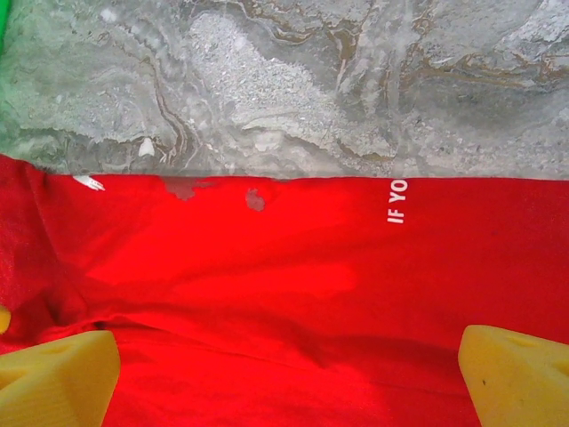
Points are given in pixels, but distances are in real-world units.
[request] Please estimate how far pixel [241, 334] lies from pixel [426, 91].
[reply] 7.9 inches
[request] Give me the range from the camera to pixel [315, 161].
[reply] 9.4 inches
[request] What's the depth to pixel [169, 283]?
[reply] 11.0 inches
